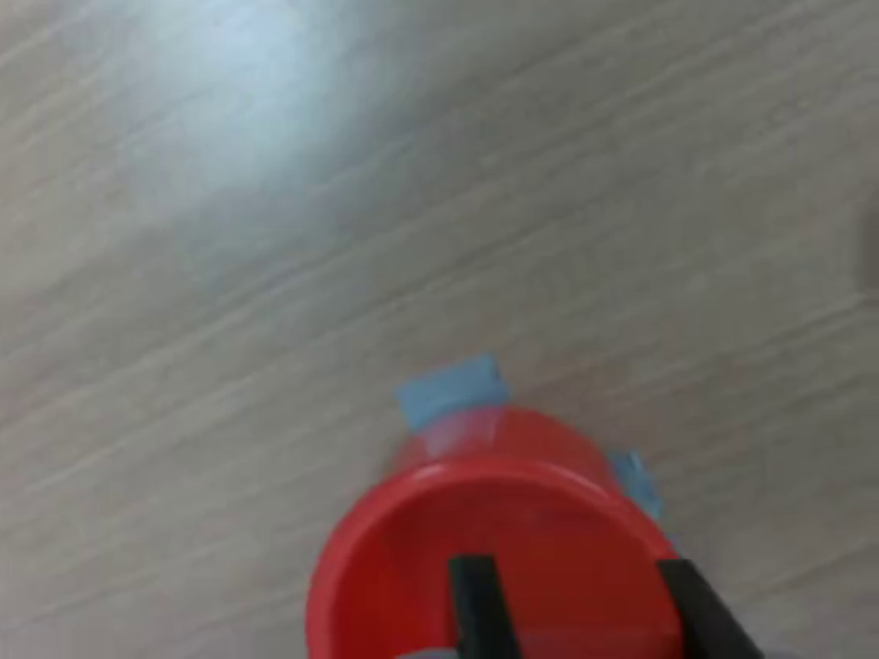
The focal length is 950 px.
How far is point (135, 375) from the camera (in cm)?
31.6
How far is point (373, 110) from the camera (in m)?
0.291
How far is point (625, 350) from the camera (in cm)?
29.2
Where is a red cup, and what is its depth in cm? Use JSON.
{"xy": [450, 480], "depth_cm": 23.1}
